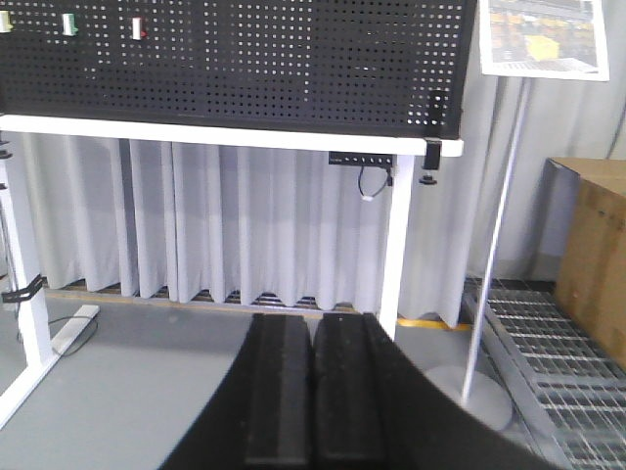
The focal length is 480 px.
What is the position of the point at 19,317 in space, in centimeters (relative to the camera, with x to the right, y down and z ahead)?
(-85.4, 28.2, 142.7)

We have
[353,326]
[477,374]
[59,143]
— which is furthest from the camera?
[59,143]

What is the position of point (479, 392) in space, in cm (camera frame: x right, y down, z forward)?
(51.3, 52.7, 150.7)

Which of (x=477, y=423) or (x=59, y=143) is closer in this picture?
(x=477, y=423)

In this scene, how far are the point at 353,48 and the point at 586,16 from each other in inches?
23.53

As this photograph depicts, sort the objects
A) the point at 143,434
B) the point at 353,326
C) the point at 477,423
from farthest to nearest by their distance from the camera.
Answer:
the point at 143,434 → the point at 353,326 → the point at 477,423

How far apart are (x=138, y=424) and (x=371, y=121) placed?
1031mm

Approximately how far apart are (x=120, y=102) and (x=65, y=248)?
1.174 metres

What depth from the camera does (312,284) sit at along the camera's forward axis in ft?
6.252

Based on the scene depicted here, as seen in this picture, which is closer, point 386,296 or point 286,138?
point 286,138

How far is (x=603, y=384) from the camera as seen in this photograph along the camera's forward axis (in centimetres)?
132.7

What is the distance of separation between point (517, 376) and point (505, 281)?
1.958ft

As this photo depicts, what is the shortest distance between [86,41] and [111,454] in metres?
0.990

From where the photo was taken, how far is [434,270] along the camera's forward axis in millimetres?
1845

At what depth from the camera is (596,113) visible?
1.730m

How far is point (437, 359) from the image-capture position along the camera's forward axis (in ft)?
5.555

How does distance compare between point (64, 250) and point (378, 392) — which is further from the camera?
point (64, 250)

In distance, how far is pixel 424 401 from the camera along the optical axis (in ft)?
0.263

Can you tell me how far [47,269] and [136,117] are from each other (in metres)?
1.227

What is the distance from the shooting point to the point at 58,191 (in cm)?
183.9

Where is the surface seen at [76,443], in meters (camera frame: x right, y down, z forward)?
(-0.614, 0.579, 1.277)

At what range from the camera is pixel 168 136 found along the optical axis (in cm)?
96.9

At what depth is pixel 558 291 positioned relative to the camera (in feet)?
5.484
